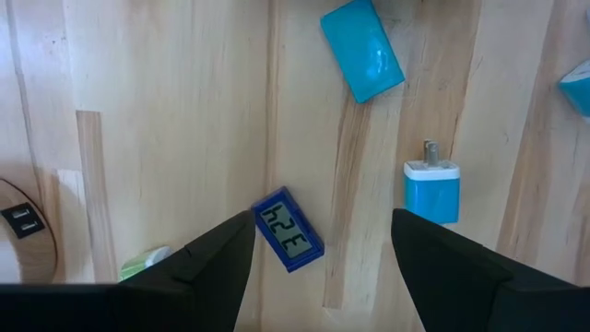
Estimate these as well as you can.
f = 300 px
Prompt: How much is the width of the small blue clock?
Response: Best guess: 0.036 metres.

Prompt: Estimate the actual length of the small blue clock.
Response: About 0.063 metres, I think.

